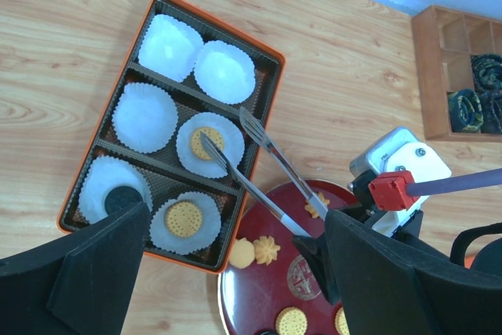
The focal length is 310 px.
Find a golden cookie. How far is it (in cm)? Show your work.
Pixel: (184, 214)
Edges: (171, 206), (196, 231)
Apparent span = √((196 - 171)² + (231 - 206)²) = 35 px
Physical span ≈ 4.8 cm
Depth = focal length × physical span / apparent span = 310 × 4.8 / 35 = 42.5 cm
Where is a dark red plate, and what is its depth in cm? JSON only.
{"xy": [261, 289], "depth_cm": 44.6}
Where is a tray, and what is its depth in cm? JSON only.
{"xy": [171, 181], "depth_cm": 41.4}
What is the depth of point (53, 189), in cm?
37.2
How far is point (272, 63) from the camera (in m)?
0.450
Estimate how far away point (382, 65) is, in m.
0.591
